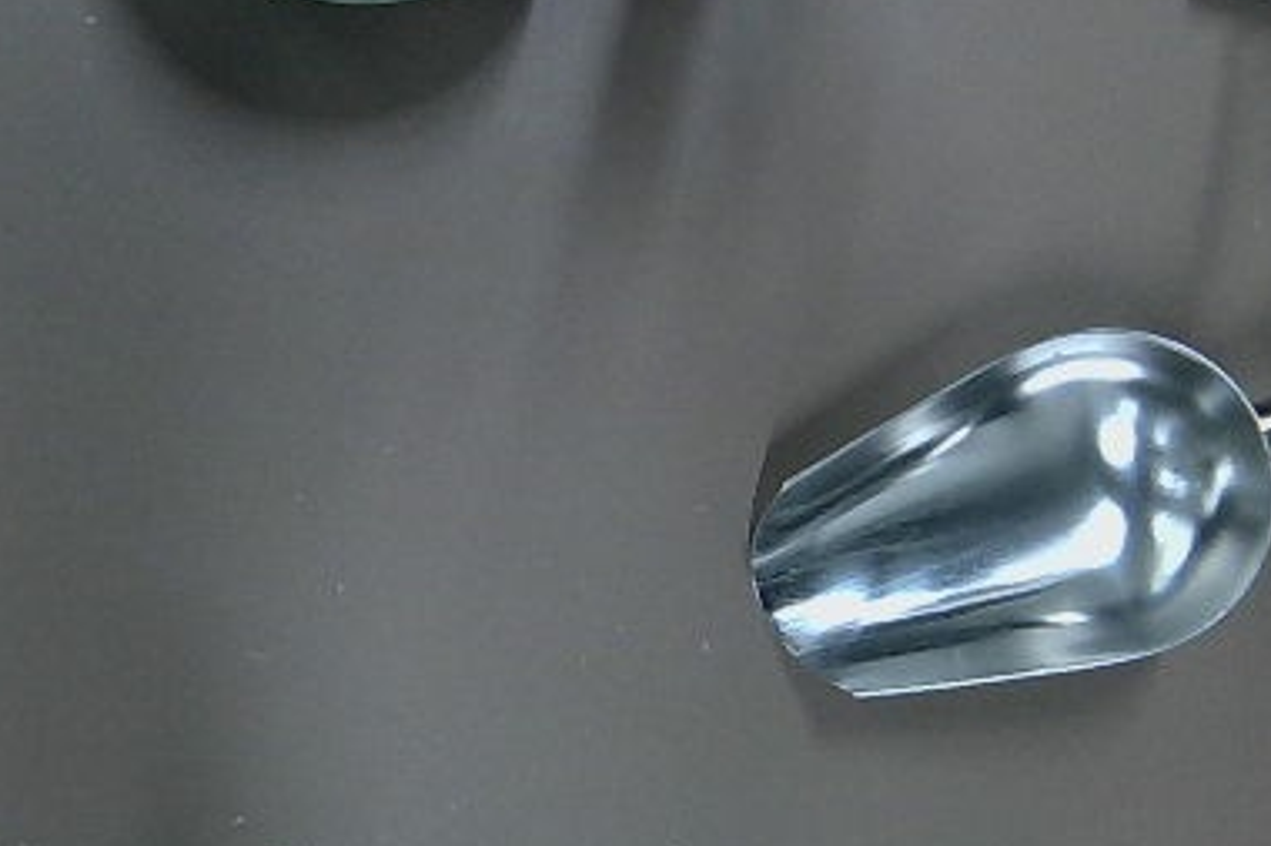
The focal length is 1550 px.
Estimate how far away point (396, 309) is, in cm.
47.7
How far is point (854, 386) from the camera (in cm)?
48.8
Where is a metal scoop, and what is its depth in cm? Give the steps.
Pixel: (1065, 513)
Opposite edges: (1117, 333), (1169, 646)
Size in pixels = √((1169 − 1117)² + (646 − 333)²) = 317 px
Real size ≈ 9.4 cm
Distance from the camera = focal length × real size / size in pixels = 1550 × 9.4 / 317 = 46.0 cm
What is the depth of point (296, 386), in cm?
47.4
